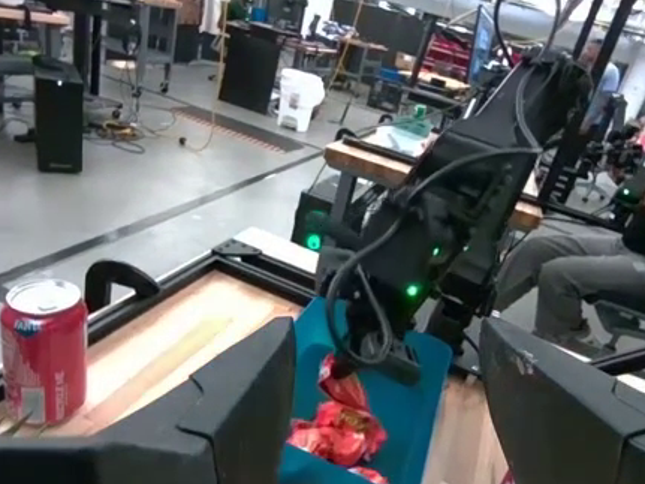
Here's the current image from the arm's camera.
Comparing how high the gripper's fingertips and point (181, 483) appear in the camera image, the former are higher.
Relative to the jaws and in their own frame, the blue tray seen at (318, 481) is 37 millimetres to the left, 263 millimetres down and 225 millimetres forward.
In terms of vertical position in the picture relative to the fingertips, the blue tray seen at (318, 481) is further down.
